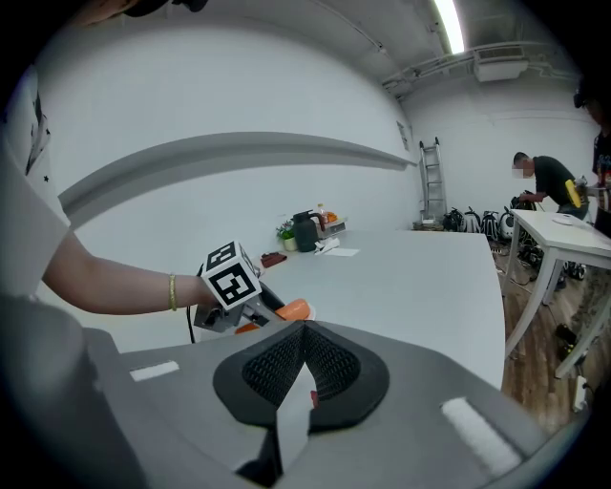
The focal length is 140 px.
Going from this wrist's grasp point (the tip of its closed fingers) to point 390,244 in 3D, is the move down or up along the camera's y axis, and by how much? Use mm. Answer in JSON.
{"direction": "up", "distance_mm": 54}

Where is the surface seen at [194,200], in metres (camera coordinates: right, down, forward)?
(-0.599, -0.242, 0.643)

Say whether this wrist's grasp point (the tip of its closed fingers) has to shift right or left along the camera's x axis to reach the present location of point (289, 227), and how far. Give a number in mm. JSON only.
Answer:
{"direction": "left", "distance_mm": 95}

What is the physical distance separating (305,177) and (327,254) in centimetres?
66.4

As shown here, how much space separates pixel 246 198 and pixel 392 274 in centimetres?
82.8

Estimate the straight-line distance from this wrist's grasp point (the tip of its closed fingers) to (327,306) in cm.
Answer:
25.8

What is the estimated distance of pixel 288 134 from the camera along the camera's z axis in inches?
30.37

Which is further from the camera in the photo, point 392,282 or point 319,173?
point 319,173

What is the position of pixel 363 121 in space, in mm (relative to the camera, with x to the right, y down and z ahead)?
(606, -1314, 1203)

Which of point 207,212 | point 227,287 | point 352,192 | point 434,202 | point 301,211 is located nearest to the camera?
point 227,287

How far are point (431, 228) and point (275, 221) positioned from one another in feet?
6.20

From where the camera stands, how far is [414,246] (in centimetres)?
50.2

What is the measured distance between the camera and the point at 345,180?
127.4 cm

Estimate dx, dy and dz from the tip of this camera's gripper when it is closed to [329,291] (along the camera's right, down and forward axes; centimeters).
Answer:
(7.4, 7.9, 28.9)

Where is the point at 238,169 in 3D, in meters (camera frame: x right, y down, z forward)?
(-0.407, -0.453, 0.762)

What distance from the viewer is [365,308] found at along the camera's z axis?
298 mm

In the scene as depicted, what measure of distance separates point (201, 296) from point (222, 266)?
0.09m

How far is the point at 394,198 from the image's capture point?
189.4cm

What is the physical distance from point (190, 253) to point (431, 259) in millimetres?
1055

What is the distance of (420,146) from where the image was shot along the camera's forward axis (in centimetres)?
215.0

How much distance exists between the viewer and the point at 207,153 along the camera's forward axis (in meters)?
0.65

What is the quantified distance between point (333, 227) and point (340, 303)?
731 mm

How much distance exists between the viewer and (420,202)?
2.62 meters

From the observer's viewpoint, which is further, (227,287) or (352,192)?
(352,192)

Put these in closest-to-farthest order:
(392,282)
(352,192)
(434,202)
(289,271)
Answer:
(392,282), (289,271), (352,192), (434,202)

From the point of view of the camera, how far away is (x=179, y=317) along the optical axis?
1.983 ft
